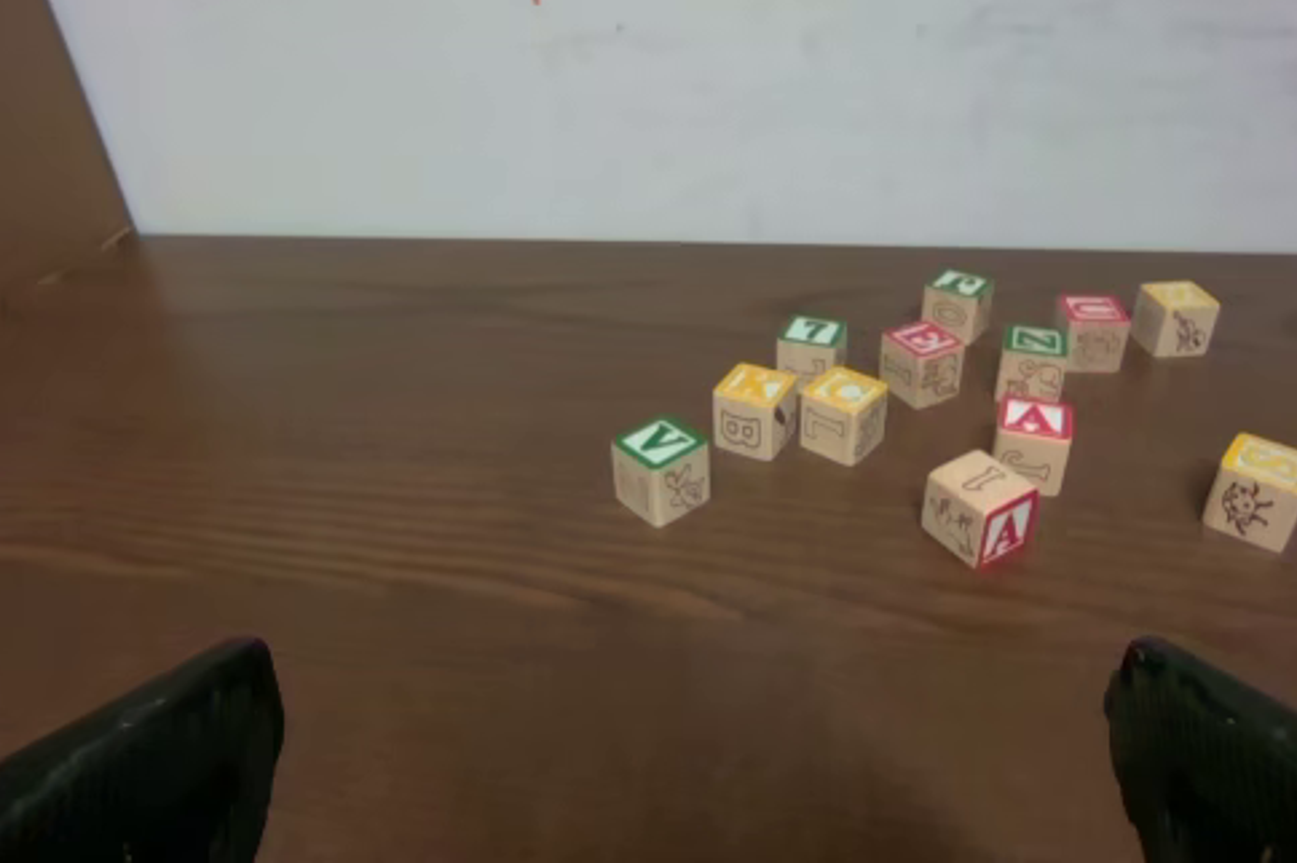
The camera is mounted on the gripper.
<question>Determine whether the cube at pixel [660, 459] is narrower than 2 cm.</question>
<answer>No</answer>
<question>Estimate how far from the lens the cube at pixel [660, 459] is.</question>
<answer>0.353 m</answer>
